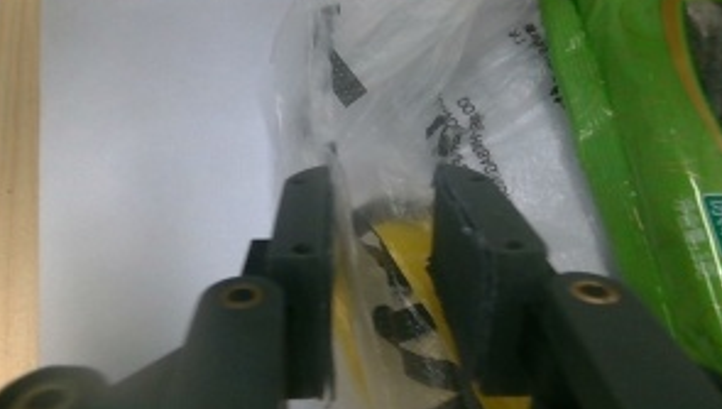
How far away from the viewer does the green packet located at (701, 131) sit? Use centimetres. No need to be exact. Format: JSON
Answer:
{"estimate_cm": 12}
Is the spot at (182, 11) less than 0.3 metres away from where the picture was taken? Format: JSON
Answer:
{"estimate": true}
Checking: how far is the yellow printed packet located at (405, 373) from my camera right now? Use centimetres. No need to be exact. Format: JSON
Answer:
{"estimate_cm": 9}
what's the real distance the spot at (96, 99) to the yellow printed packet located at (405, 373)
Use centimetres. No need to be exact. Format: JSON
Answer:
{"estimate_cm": 14}
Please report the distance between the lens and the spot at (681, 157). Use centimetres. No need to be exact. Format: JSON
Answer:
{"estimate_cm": 12}
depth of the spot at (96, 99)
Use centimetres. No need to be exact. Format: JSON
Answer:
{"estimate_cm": 17}
